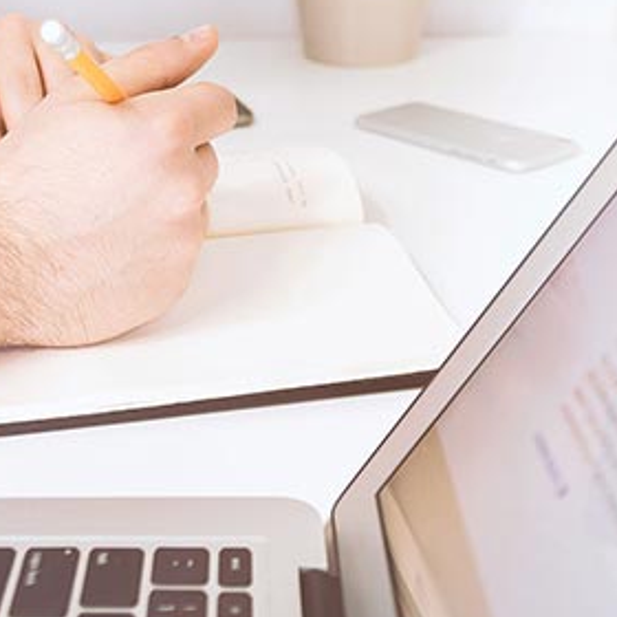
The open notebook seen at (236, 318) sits 65 centimetres from the camera.
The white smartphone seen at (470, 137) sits 86 centimetres from the camera.
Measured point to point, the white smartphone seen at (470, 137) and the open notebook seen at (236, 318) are 26 centimetres apart.
